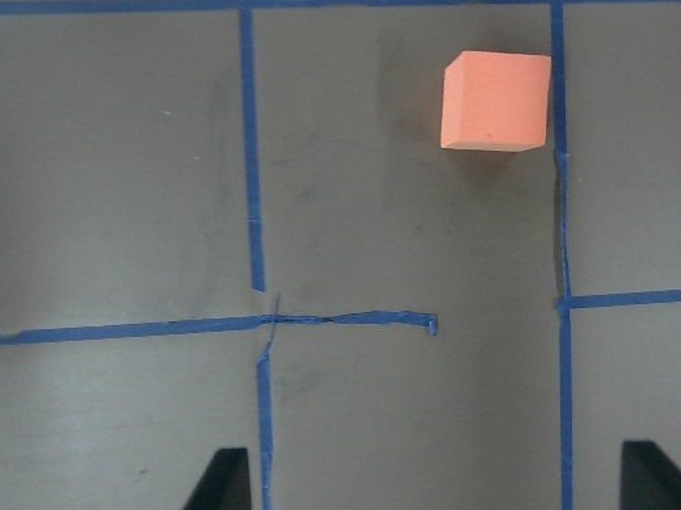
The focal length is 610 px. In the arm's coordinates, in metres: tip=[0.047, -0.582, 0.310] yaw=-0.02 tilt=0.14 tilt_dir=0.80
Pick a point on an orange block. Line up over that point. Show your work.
Orange block: pixel (495, 92)
Where the gripper would land: (366, 315)
Gap right in the image ≈ 0.086 m
Gap up in the image ≈ 0.155 m
Image right, in the arm's axes = (cos(yaw), sin(yaw)) = (cos(-0.02), sin(-0.02)) = (1.000, -0.020)
Image up, in the arm's axes = (-sin(yaw), cos(yaw)) = (0.020, 1.000)
Move = gap right × image right + gap up × image up = 0.086 × (1.000, -0.020) + 0.155 × (0.020, 1.000) = (0.089, 0.153) m
New position = tip + move = (0.047, -0.582) + (0.089, 0.153) = (0.136, -0.429) m
Distance to move = √(0.089² + 0.153²) = 0.177 m
Already lined up (within 0.02 m)? 0.177 ≥ 0.02, so no
